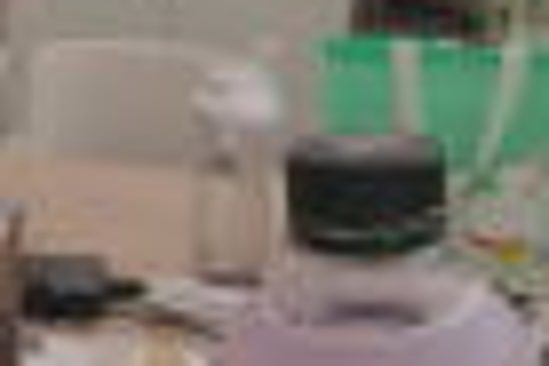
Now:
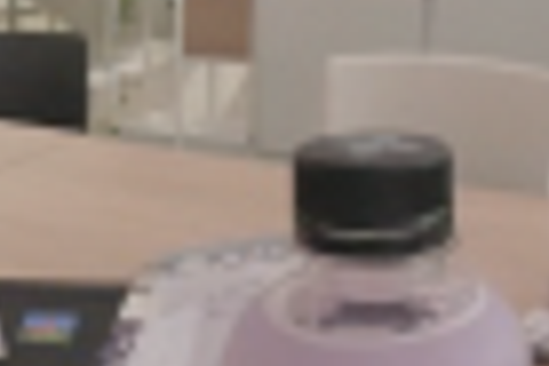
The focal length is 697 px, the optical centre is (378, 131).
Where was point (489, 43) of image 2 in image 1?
[230, 25]
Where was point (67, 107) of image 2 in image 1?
out of view
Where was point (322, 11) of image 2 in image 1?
out of view
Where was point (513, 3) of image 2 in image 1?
out of view
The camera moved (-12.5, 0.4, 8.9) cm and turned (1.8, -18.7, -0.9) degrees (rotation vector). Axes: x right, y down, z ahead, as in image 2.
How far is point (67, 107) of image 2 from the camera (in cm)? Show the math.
Match in image 1: out of view, so can't triangulate
Depth ≈ 151.7 cm
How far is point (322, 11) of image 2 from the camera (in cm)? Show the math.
Match in image 1: out of view, so can't triangulate
Depth ≈ 292.5 cm
